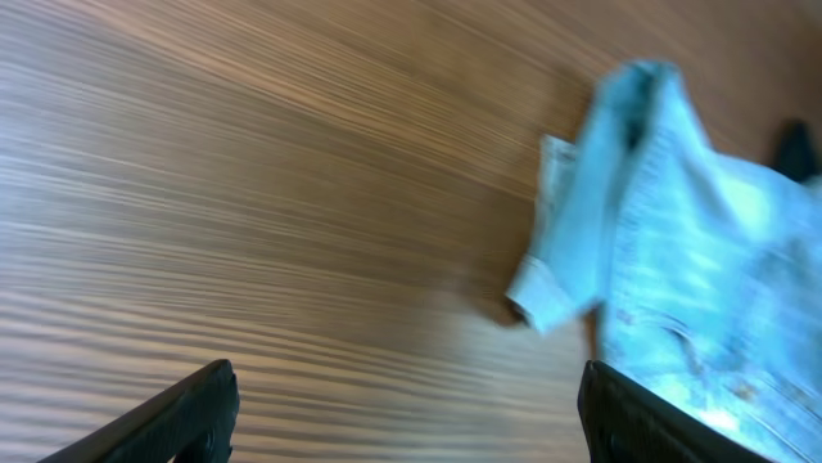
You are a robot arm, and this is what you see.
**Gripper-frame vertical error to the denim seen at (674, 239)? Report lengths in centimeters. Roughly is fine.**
8 down

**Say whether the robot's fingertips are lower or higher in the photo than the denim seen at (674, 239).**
lower

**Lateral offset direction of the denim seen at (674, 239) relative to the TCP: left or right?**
right

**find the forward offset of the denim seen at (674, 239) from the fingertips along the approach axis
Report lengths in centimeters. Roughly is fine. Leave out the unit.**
23

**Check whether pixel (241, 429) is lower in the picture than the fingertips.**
yes

